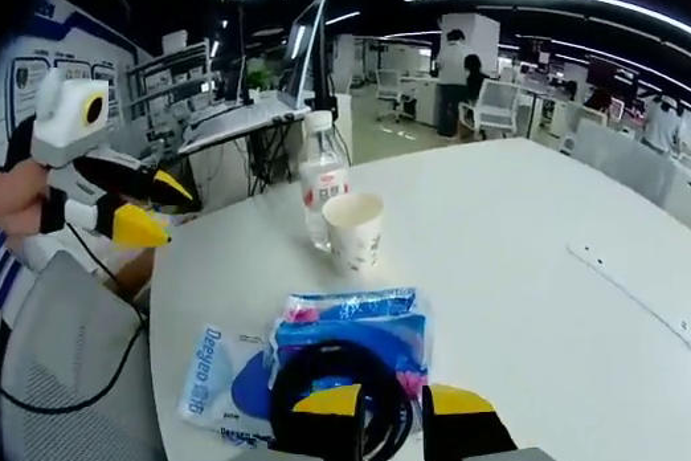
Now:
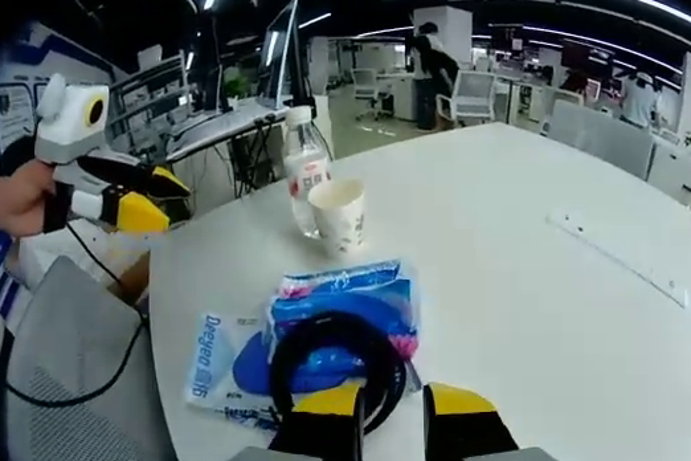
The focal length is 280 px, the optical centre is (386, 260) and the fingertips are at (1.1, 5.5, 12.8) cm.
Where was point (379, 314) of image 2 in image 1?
[388, 348]
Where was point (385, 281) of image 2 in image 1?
[398, 313]
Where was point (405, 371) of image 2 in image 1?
[411, 410]
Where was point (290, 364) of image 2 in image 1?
[292, 392]
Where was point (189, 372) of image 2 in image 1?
[186, 387]
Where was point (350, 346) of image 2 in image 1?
[355, 377]
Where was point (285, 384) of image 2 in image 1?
[285, 413]
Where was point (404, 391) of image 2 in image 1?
[410, 431]
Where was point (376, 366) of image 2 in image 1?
[382, 401]
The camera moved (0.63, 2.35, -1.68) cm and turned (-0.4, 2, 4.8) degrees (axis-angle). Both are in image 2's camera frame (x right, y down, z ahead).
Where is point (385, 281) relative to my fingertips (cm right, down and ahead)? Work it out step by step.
In image 1: (398, 313)
Lens distortion: small
Without the rotation = (398, 313) rotated by (0.4, -2, -4.8) degrees = (393, 310)
Disparity in y = 310 - 281 = 29 px
Pixels from centre = 310 - 260 = 50 px
Depth = (focal length * move down - pixels from centre * move ahead) / disparity = (280 * 2.35 - 50 * (-1.68)) / 29 = (658 - (-84)) / 29 = 742 / 29 = 25.6 cm
Right of the camera = (x - centre x) * depth / focal length = (385 - 386) * 25.6 / 280 = -0.1 cm
Down from the camera = (y - centre y) * depth / focal length = (281 - 260) * 25.6 / 280 = 1.9 cm
From the fingertips = (right, down, depth) - fingertips = (-0.1, 1.9, 25.6) - (1.1, 5.5, 12.8) = (-1.2, -3.6, 12.8) cm
Between the fingers? no
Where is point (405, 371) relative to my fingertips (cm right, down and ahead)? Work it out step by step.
In image 1: (411, 410)
Lens distortion: too large to triangulate
Depth ≈ 20.3 cm
Right of the camera ≈ 1.4 cm
Down from the camera ≈ 8.5 cm
From the fingertips = (right, down, depth) - fingertips = (1.4, 8.5, 20.3) - (1.1, 5.5, 12.8) = (0.3, 3.0, 7.5) cm
Between the fingers? no
